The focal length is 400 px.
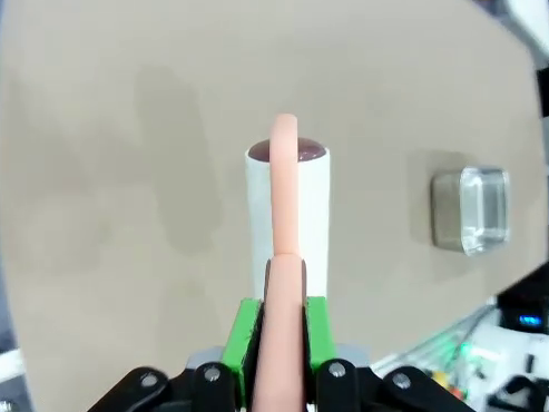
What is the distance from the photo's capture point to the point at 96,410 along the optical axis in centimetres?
8.8

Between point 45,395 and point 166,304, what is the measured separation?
127 mm

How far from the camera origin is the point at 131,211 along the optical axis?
30.2cm

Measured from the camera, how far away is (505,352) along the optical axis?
2.812 feet

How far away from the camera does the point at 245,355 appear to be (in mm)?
116

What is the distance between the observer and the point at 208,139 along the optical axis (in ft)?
1.127

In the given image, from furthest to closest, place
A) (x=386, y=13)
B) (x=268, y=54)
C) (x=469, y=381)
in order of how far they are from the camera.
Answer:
(x=469, y=381), (x=386, y=13), (x=268, y=54)

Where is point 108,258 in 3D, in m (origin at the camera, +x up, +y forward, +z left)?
(-0.040, 0.290, 0.127)

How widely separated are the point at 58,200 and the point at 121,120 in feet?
0.260

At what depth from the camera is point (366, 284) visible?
0.463 m

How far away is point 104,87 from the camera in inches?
11.31

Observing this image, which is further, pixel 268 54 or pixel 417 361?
pixel 417 361

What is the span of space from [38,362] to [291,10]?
1.338ft

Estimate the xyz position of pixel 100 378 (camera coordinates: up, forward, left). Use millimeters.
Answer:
(-135, 280, 138)

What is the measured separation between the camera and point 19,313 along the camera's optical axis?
0.246 meters

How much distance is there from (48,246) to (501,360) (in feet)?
3.331

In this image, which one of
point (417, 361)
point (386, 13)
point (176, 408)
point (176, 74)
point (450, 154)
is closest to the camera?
point (176, 408)

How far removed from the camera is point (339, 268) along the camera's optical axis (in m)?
0.436

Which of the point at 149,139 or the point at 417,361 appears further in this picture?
the point at 417,361

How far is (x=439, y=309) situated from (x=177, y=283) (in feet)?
1.377

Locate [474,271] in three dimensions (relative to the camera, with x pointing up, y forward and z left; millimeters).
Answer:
(-112, 640, -349)

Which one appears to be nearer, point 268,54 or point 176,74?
point 176,74

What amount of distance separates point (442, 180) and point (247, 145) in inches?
12.25
